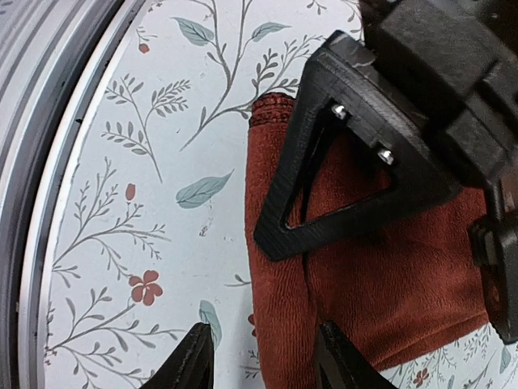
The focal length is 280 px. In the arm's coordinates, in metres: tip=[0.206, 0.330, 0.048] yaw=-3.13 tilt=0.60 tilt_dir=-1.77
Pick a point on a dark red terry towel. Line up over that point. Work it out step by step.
Dark red terry towel: at (400, 288)
Spot straight below the gripper: (256, 316)
Gap right in the picture ≈ 0.075 m
Gap up in the picture ≈ 0.006 m
Picture right, in the arm's axes = (cos(yaw), sin(yaw)) = (cos(-3.13), sin(-3.13)) = (-1.000, -0.012)
Picture up, in the arm's axes = (-sin(yaw), cos(yaw)) = (0.012, -1.000)
Move = gap right · picture right + gap up · picture up = 0.075 · (-1.000, -0.012) + 0.006 · (0.012, -1.000) = (-0.075, -0.007) m
Target = tip + move = (0.206, 0.330) + (-0.075, -0.007) = (0.131, 0.323) m
Length of the move = √((-0.075)² + (-0.007)²) = 0.075 m
Already lined up (within 0.02 m)? 0.075 ≥ 0.02, so no
